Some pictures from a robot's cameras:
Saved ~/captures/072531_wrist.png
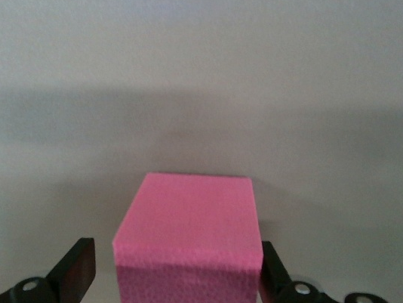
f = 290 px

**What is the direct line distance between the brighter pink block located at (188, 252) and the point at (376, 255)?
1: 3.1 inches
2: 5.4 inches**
2

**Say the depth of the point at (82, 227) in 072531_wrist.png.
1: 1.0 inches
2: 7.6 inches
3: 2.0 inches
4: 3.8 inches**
2

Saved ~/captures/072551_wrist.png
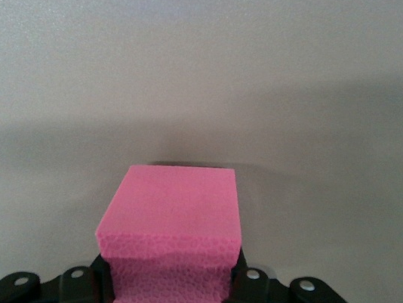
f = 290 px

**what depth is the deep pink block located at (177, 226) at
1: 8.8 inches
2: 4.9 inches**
2

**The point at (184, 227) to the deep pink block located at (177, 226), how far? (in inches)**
0.1 inches

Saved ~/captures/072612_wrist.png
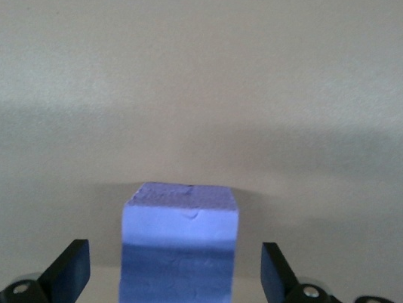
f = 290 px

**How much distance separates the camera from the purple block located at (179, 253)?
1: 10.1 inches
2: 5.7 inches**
2

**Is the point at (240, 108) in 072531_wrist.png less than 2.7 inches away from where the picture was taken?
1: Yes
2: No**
2

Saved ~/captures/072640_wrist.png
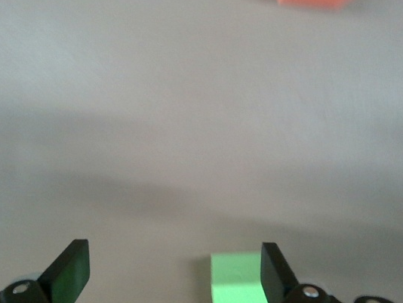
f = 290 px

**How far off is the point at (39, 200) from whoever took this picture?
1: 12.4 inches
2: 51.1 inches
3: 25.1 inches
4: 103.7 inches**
1

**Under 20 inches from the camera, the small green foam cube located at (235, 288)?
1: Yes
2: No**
1

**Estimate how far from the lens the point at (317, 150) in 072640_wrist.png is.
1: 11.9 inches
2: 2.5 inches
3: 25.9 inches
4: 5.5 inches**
1

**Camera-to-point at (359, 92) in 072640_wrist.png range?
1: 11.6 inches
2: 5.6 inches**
1

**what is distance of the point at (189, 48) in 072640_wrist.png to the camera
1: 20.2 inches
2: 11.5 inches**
2

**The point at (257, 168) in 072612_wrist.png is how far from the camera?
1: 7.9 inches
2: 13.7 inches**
1

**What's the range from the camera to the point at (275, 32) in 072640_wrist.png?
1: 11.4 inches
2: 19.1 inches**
1

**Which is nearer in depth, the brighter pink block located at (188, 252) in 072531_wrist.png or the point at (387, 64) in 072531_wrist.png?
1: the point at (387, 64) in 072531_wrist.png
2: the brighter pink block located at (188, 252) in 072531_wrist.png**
2

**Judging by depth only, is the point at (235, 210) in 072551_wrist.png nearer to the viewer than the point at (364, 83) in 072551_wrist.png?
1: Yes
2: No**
1

